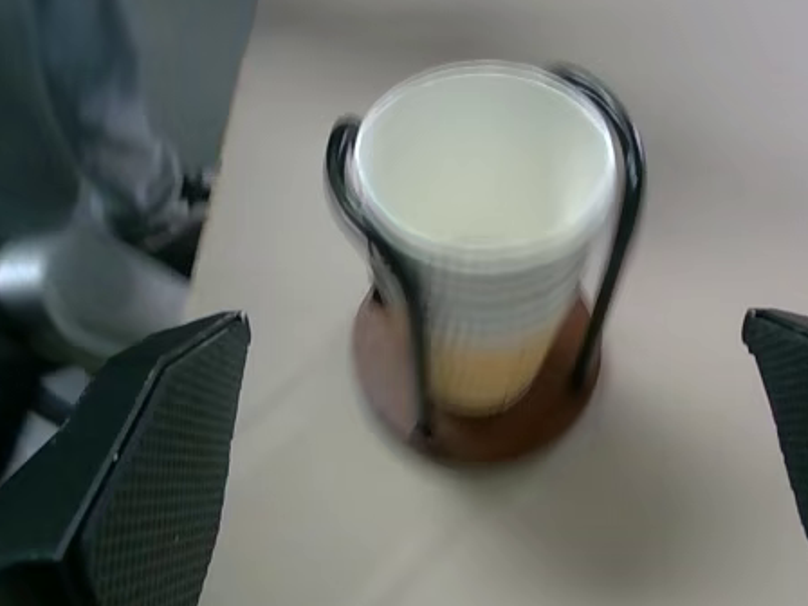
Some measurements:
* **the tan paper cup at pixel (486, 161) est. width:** 2.4 in.
